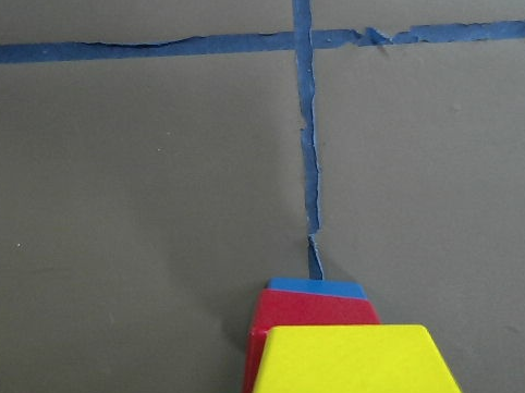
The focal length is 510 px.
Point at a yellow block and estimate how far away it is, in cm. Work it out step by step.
Position in the image: (334, 365)
Edges: (260, 366), (446, 366)
Apparent size = 446 - 260 = 186 px
Physical size ≈ 5.5 cm
Depth = focal length * physical size / apparent size = 510 * 5.5 / 186 = 15.1 cm
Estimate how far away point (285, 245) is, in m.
0.276
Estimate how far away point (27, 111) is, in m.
0.267
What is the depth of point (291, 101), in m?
0.275
